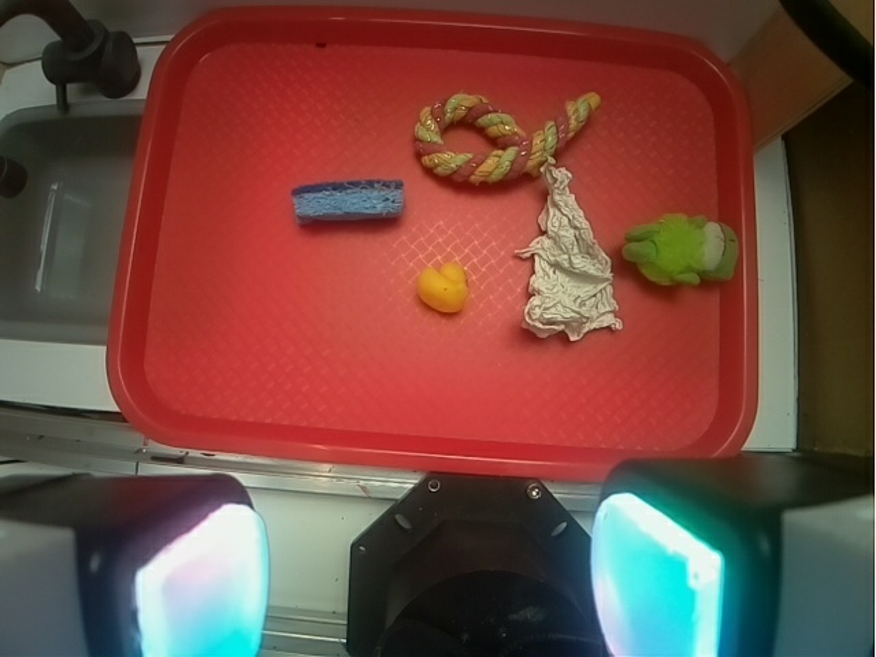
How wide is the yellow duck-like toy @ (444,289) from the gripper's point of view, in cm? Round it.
Best guess: 3 cm.

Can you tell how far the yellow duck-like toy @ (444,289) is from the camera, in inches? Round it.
11 in.

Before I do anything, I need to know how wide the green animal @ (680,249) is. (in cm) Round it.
The green animal @ (680,249): about 4 cm.

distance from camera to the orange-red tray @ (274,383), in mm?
I'd say 294 mm.

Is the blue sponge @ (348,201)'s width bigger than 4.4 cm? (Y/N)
N

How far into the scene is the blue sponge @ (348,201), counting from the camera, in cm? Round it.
Depth: 28 cm.

